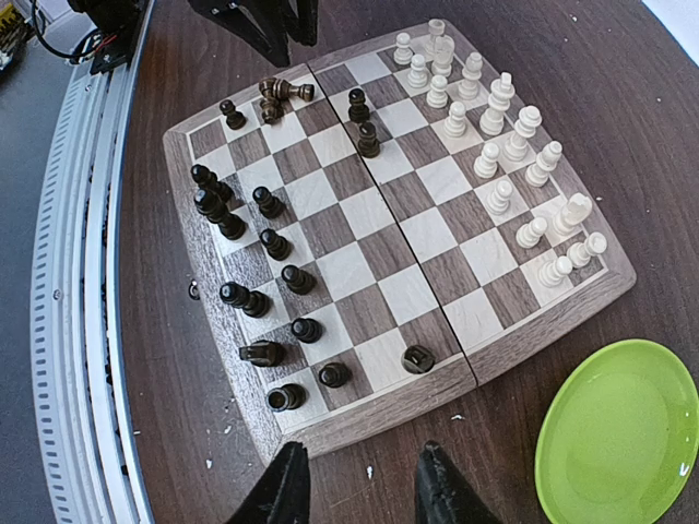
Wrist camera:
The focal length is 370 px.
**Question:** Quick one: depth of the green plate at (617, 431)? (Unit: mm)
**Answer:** 201

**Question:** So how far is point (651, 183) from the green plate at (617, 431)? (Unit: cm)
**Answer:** 22

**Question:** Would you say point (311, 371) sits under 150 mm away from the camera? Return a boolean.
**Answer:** False

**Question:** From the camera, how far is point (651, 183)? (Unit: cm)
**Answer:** 26

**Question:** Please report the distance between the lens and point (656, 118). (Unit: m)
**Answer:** 0.28

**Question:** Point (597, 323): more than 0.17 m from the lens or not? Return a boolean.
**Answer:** True

